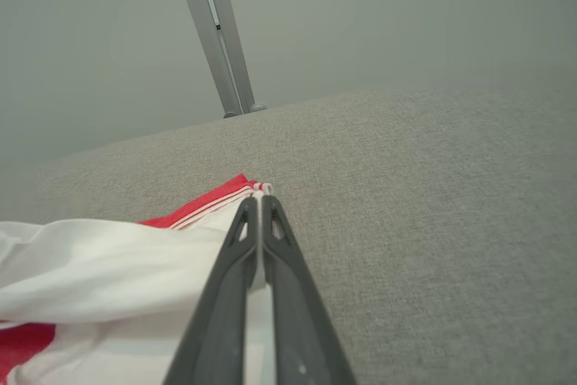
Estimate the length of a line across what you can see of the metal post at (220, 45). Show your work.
Physical span ≈ 7.5 cm
Edges: (204, 51), (239, 40)
Span in the image = √((239 − 204)² + (51 − 40)²) = 37 px
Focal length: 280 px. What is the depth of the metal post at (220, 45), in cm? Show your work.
Depth = focal length × physical span / span in the image = 280 × 7.5 / 37 = 56.8 cm
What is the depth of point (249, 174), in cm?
22.5
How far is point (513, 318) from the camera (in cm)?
11.4
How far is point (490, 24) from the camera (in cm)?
49.0
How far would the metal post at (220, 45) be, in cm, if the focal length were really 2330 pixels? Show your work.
Depth = focal length × physical span / span in the image = 2330 × 7.5 / 37 = 472.3 cm
